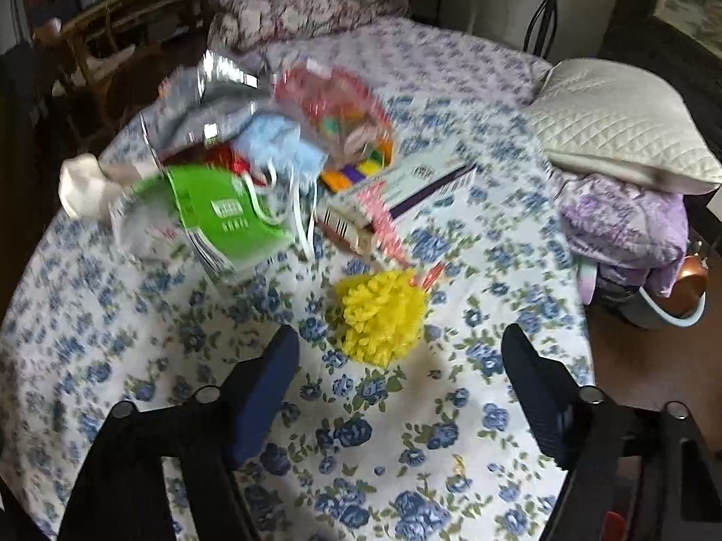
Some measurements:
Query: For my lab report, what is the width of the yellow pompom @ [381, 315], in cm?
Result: Somewhere near 3.4cm.
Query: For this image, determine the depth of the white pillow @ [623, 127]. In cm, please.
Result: It's about 38.1cm away.
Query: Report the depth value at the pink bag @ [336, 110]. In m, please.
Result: Close to 0.181m.
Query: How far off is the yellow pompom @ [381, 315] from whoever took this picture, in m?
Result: About 0.132m.
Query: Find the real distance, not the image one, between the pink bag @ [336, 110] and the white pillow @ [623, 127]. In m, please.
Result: Somewhere around 0.427m.
